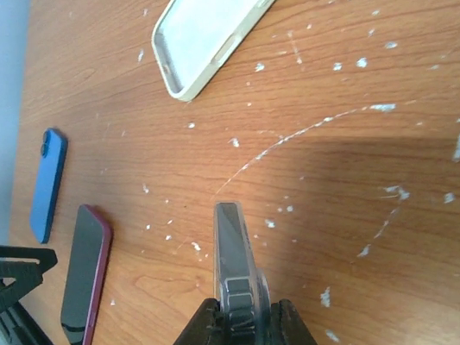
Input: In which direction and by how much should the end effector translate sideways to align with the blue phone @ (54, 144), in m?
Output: Left 0.245 m.
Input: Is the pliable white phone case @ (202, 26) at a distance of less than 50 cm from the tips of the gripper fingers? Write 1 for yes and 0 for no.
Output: 1
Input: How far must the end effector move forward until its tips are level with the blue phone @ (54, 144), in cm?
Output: Around 33.5 cm.
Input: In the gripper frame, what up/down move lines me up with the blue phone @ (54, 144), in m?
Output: Down 0.065 m.
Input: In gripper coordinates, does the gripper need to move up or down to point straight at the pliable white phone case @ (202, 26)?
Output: Up.
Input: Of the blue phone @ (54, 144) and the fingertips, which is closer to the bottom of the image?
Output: The fingertips.
